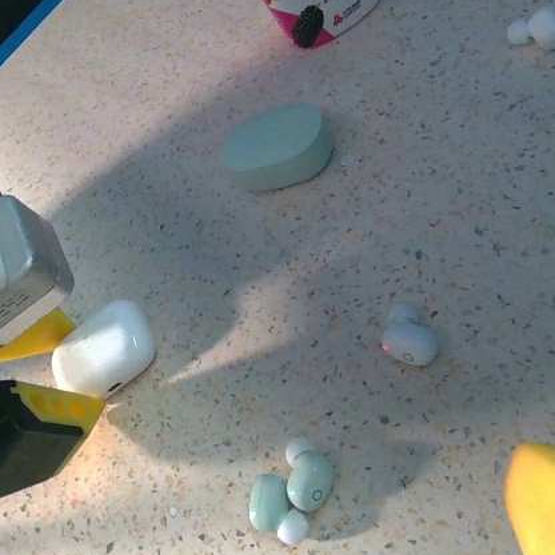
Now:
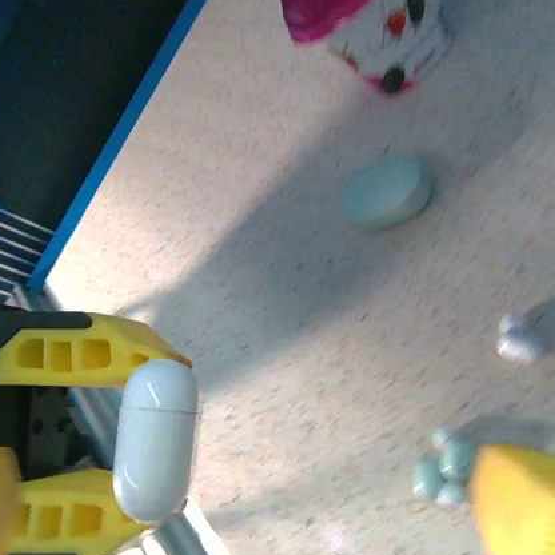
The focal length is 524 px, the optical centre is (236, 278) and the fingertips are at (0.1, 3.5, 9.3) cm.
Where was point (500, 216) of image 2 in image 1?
[405, 192]
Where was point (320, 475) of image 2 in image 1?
[137, 486]
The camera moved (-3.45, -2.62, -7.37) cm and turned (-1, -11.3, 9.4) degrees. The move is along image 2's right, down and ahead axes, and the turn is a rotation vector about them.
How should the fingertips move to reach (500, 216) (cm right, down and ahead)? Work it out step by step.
In image 1: (405, 192)
Lens distortion: small
With the camera's turn undone = (405, 192) rotated by (1, 11.3, -9.4) degrees = (510, 137)
Parallax in y = 137 - 216 = -79 px
Pixels from centre = 137 - 278 = -141 px
Depth = (focal length * move down - pixels from centre * move ahead) / parallax = (524 * (-2.62) - (-141) * (-7.37)) / (-79) = (-1372.88 - 1039.17) / (-79) = -2412.05 / (-79) = 30.5 cm
Right of the camera = (x - centre x) * depth / focal length = (500 - 236) * 30.5 / 524 = 15.4 cm
Down from the camera = (y - centre y) * depth / focal length = (216 - 278) * 30.5 / 524 = -3.6 cm
From the fingertips = (right, down, depth) - fingertips = (15.4, -3.6, 30.5) - (0.1, 3.5, 9.3) = (15.3, -7.1, 21.2) cm
Between the fingers? no
